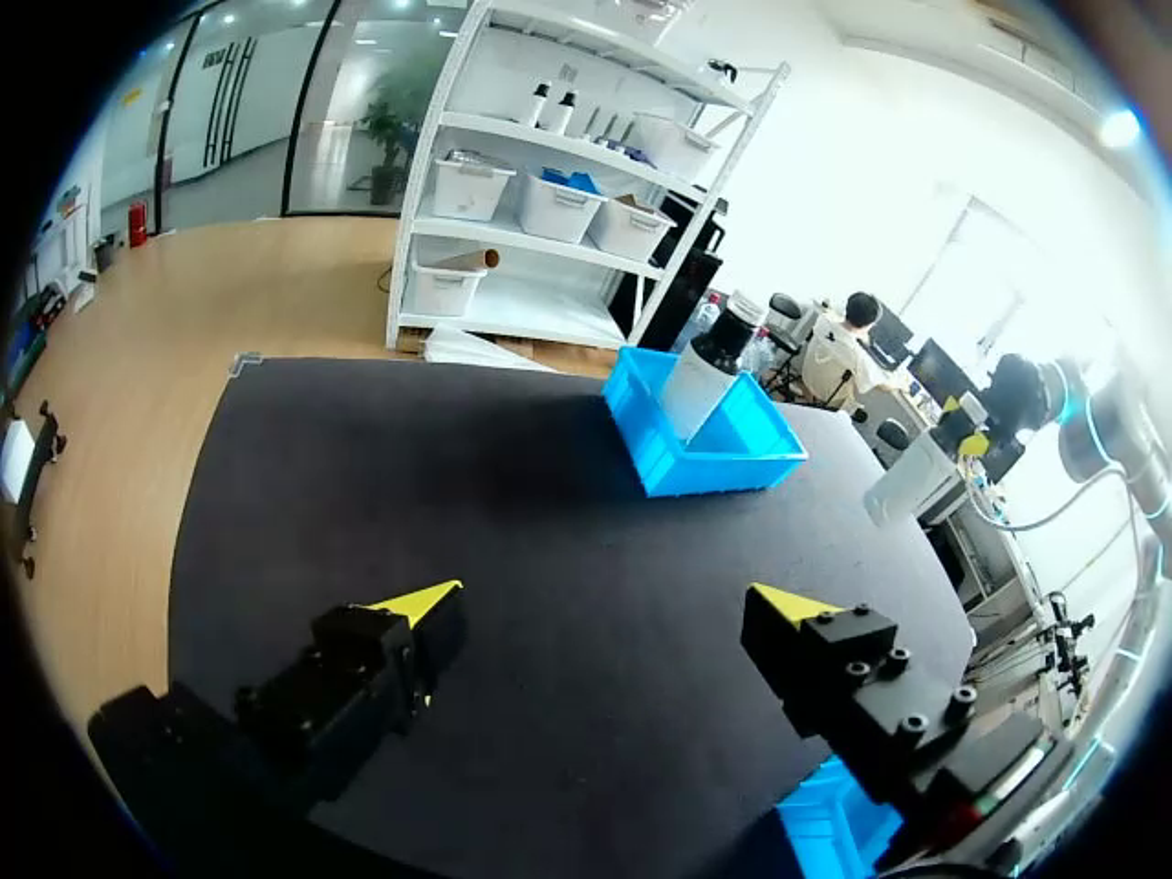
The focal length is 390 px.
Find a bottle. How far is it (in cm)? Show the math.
Pixel: (705, 370)
Edge pixels: (685, 348), (733, 382)
Apparent size = √((733 − 685)² + (382 − 348)²) = 59 px
Actual size ≈ 6.0 cm
Distance from the camera = focal length × actual size ÷ apparent size = 390 × 6.0 ÷ 59 = 39.7 cm
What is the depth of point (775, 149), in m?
1.53
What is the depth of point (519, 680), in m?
0.23
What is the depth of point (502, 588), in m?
0.27
